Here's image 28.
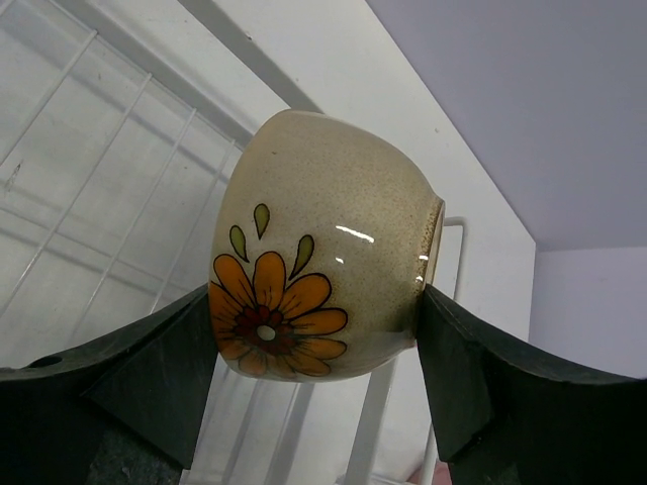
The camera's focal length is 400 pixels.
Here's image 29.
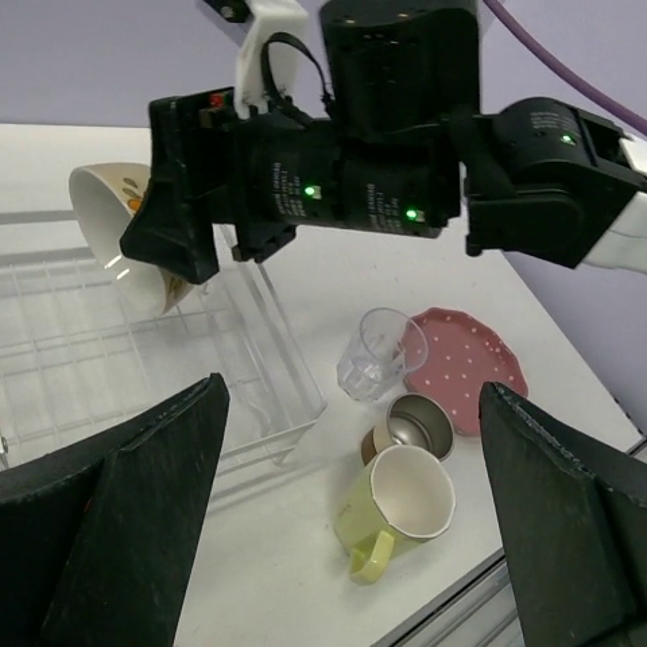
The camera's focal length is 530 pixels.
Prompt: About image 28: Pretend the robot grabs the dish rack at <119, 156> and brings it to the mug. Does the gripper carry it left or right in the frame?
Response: Right.

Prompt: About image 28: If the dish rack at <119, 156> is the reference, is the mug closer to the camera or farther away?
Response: Closer.

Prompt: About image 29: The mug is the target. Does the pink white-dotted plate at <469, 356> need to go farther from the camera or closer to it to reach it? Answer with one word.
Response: Closer.

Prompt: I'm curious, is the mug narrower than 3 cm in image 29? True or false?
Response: False.

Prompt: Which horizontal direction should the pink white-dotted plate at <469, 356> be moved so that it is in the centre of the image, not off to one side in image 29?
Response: Left.

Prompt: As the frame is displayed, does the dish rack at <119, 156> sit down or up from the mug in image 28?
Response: Up.

